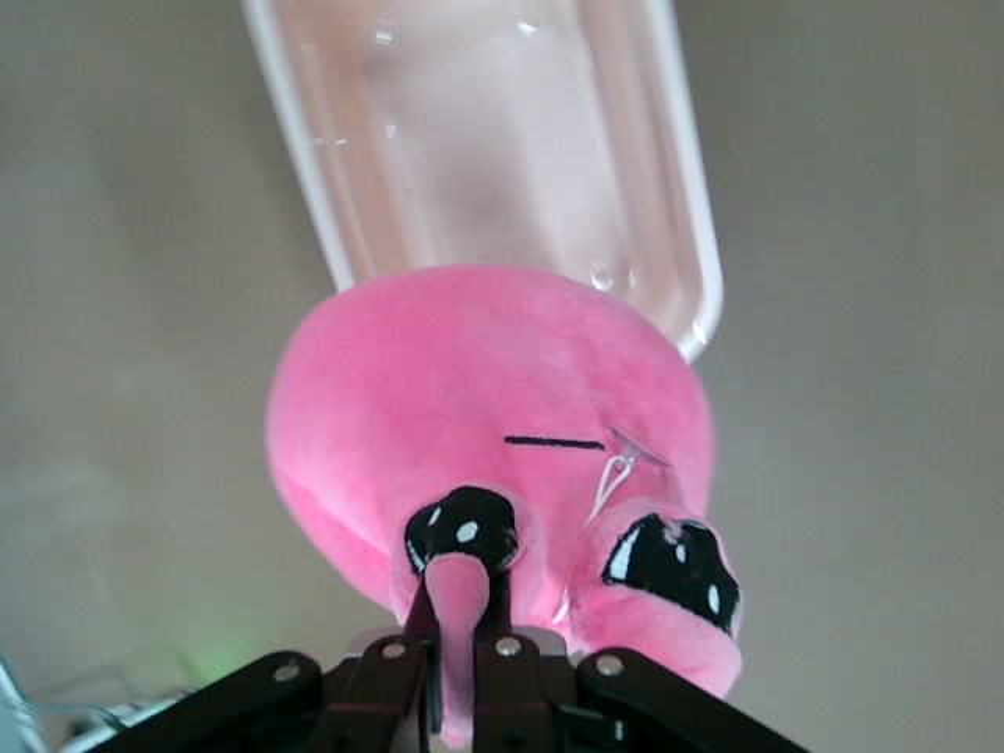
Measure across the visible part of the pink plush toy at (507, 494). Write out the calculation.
Physical span ≈ 14.8 cm
Edges: (308, 534), (713, 454)
Span in the image = √((713 − 308)² + (534 − 454)²) = 413 px
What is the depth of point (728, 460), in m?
0.550
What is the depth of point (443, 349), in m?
0.204
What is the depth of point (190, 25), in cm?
47.8
